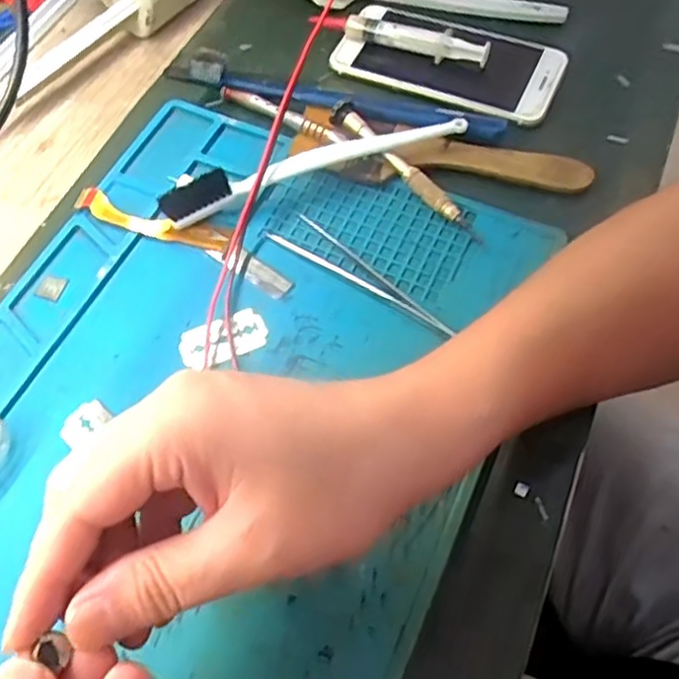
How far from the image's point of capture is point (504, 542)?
0.984 ft

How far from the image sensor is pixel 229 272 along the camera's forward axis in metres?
0.36

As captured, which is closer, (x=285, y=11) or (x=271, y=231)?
(x=271, y=231)

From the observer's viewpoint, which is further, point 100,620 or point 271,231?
point 271,231

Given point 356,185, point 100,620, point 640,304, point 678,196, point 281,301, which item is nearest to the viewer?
point 100,620

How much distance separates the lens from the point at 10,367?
0.33 meters

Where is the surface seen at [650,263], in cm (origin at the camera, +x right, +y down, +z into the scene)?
(12.1, -3.0, 28.3)

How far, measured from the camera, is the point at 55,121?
0.42 meters

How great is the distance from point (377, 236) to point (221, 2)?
0.22 m

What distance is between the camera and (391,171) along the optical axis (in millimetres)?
386

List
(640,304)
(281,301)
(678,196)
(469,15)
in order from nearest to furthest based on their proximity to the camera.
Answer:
(640,304) → (678,196) → (281,301) → (469,15)

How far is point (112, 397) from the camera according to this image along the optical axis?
0.33m

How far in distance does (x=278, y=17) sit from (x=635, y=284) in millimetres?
316

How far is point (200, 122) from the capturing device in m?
0.41

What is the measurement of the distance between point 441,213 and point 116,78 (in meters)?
0.24

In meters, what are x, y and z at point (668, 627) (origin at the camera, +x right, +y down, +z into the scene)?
(0.226, 0.198, 0.511)

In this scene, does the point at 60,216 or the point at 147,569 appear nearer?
the point at 147,569

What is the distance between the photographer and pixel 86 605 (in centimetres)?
20.2

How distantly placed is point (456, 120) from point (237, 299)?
6.17 inches

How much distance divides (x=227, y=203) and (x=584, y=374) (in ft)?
0.65

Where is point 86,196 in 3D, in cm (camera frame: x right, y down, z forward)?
(-13.9, -7.9, 37.6)

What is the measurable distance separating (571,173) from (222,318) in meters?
0.20

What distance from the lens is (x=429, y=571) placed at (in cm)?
29.1
